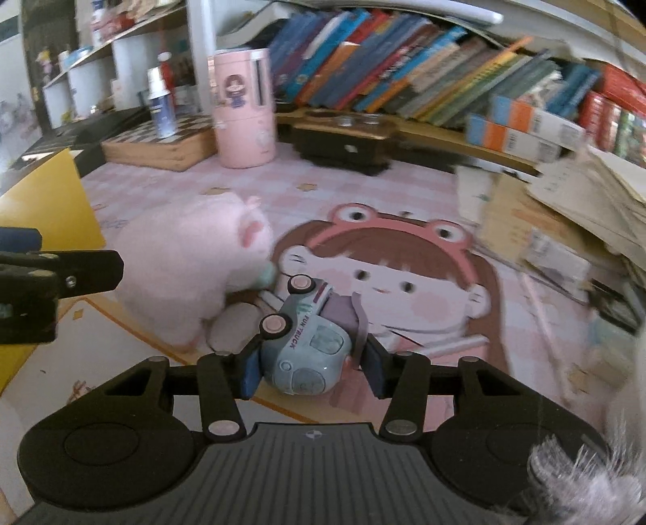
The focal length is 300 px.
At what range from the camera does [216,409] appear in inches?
2.47

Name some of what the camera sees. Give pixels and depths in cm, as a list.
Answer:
- toy truck (311, 343): 11.4 cm

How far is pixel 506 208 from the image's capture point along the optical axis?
0.28 metres

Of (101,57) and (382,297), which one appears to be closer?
(382,297)

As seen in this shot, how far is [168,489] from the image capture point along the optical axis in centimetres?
3.7

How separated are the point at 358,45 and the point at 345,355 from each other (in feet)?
1.57

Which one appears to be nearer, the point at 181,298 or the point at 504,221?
the point at 181,298

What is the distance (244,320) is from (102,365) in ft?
0.37

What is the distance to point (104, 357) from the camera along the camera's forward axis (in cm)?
17.5

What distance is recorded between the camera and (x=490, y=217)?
0.886 feet

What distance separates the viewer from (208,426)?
0.06 m

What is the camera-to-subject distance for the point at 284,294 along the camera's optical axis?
21.9 cm

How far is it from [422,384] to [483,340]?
138mm

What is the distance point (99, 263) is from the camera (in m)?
0.10

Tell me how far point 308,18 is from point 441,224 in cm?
41.7

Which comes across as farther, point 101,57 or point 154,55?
point 101,57

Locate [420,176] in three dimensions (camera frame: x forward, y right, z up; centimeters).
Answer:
(35.6, 13.8, 11.6)

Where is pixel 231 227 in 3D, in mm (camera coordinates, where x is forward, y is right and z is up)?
(168, -46, 23)
